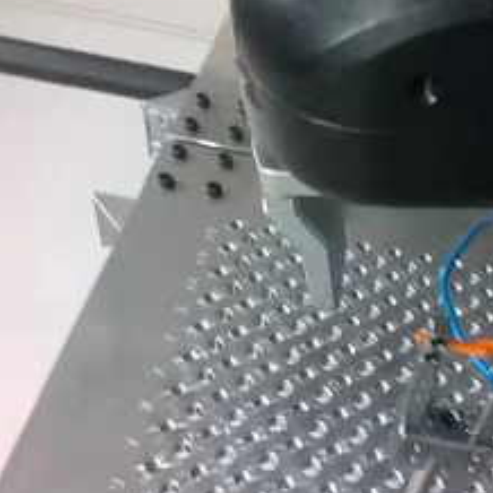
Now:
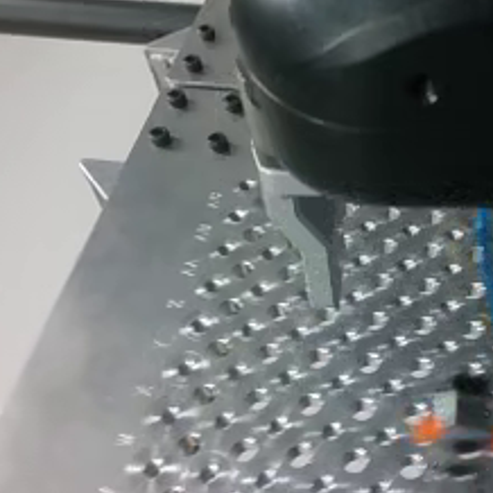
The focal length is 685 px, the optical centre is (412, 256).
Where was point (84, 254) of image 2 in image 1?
[106, 267]
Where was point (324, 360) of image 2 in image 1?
[295, 359]
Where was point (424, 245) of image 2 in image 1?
[371, 281]
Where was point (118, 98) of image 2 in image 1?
[117, 143]
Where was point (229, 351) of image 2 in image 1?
[223, 347]
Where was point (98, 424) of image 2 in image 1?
[123, 393]
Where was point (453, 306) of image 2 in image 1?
[391, 327]
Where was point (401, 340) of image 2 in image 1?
[353, 348]
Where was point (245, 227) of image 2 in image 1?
[235, 256]
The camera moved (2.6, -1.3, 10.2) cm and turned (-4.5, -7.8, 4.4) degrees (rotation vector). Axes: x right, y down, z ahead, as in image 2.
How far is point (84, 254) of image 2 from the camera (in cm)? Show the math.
In image 1: (106, 267)
Lens distortion: small
Corrected for the turn = (106, 267) rotated by (4.5, 7.8, -4.4) degrees = (212, 233)
Disparity in x = 212 - 84 = 128 px
Pixels from centre = 212 - 412 = -200 px
Depth = (focal length * move right - pixels from centre * move ahead) / disparity = (685 * 2.6 - (-200) * 10.2) / 128 = (1781 - (-2040)) / 128 = 3821 / 128 = 29.9 cm
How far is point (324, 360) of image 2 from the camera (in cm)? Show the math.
In image 1: (295, 359)
Lens distortion: small
Corrected for the turn = (295, 359) rotated by (4.5, 7.8, -4.4) degrees = (396, 308)
Disparity in x = 396 - 324 = 72 px
Pixels from centre = 396 - 412 = -16 px
Depth = (focal length * move right - pixels from centre * move ahead) / disparity = (685 * 2.6 - (-16) * 10.2) / 72 = (1781 - (-163.2)) / 72 = 1944.2 / 72 = 27.0 cm
